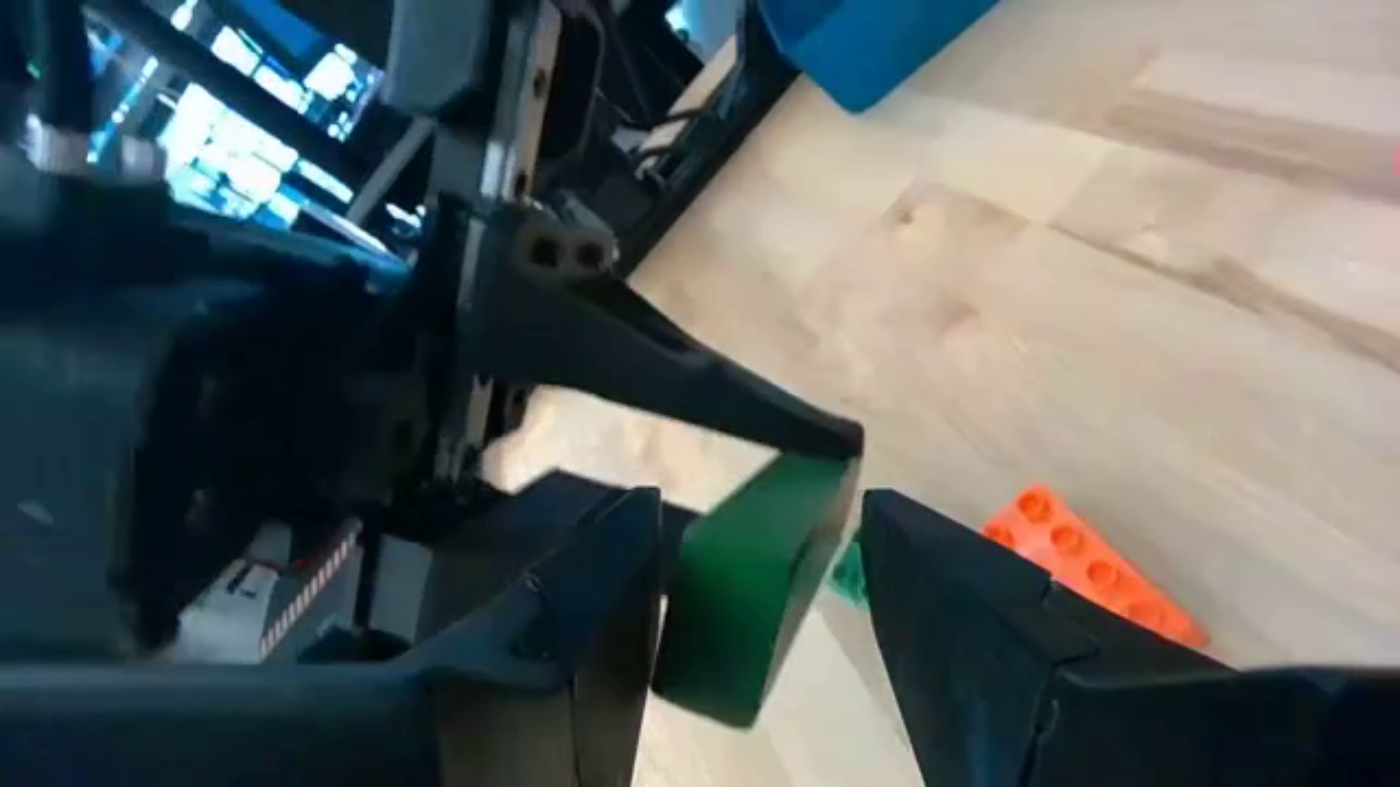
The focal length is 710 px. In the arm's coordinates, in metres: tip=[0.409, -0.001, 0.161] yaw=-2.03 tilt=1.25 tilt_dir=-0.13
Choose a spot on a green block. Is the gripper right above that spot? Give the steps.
Green block: at (760, 547)
Spot straight below the gripper: (771, 524)
Error right in the picture ≈ 0.009 m
Error up in the picture ≈ -0.014 m
Picture right, in the arm's axes = (cos(yaw), sin(yaw)) = (cos(-2.03), sin(-2.03)) = (-0.443, -0.896)
Picture up, in the arm's axes = (-sin(yaw), cos(yaw)) = (0.896, -0.443)
Move = error right × picture right + error up × picture up = 0.009 × (-0.443, -0.896) + (-0.014) × (0.896, -0.443) = (-0.017, -0.002) m
New position = tip + move = (0.409, -0.001) + (-0.017, -0.002) = (0.392, -0.003) m
Distance to move = √((-0.017)² + (-0.002)²) = 0.017 m
Lined up (within 0.02 m)? 0.017 < 0.02, so yes
